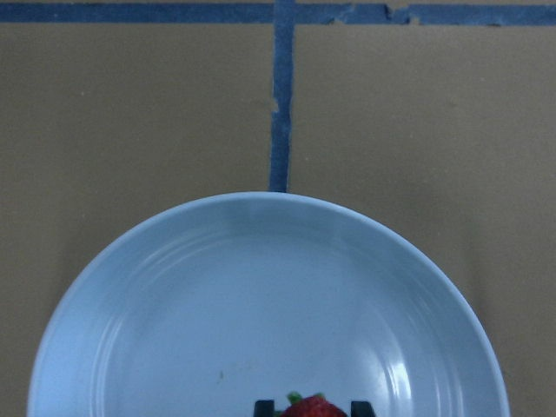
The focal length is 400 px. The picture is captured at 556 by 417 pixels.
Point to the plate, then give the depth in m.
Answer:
(218,303), 0.186 m

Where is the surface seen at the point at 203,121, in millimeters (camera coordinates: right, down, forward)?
(-36, -41, 190)

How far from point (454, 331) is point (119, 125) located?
0.177 m

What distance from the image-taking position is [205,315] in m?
0.186

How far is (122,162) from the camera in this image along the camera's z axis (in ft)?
0.630

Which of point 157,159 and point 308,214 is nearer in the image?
point 308,214

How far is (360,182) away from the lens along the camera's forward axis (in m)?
0.186

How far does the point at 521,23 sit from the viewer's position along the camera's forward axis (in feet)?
0.595

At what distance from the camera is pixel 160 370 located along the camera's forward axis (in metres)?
0.187

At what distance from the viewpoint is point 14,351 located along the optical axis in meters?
0.195

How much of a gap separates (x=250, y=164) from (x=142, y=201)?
0.178 ft

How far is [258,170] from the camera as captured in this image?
0.620 ft

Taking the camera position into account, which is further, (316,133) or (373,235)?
(316,133)

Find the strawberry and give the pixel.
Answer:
[310,407]

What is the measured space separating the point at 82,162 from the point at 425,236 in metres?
0.166

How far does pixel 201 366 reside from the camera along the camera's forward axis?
0.612 ft

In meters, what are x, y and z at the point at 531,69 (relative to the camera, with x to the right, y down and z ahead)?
(0.114, -0.063, 0.181)

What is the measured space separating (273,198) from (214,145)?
4.5cm
